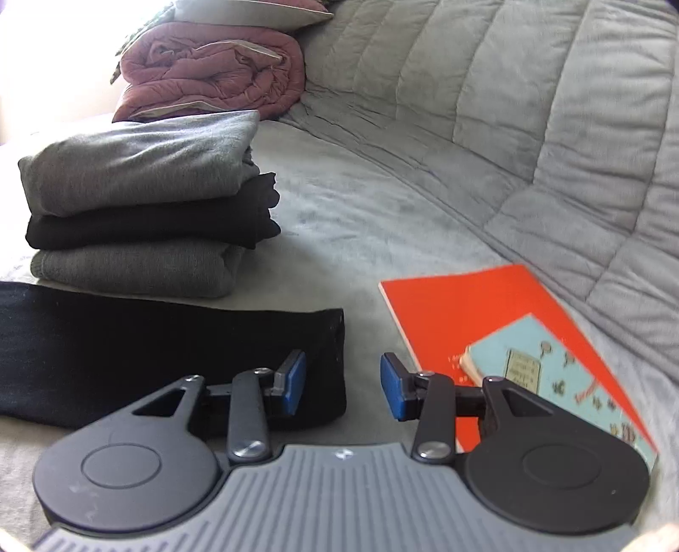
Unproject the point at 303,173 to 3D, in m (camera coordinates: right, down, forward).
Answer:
(-0.052, -0.148, 0.412)

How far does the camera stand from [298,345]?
17.9 centimetres

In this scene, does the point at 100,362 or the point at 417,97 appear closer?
the point at 100,362

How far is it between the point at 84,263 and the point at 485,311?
31.6cm

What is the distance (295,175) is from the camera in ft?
1.324

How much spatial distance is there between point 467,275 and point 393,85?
401mm

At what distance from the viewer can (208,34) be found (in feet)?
1.830

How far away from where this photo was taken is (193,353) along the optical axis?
162mm

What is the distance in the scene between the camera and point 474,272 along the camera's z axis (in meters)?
0.268

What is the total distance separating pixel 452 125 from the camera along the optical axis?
397 millimetres

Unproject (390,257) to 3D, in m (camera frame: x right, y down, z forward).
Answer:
(0.044, -0.022, 0.282)

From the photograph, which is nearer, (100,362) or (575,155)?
(100,362)

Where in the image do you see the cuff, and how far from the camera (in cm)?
(328, 361), 16.8 cm

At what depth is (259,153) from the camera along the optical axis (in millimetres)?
480

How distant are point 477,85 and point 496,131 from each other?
0.078 m

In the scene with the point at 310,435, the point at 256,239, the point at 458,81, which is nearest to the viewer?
the point at 310,435

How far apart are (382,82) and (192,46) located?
0.501 metres

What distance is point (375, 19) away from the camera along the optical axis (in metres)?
0.506
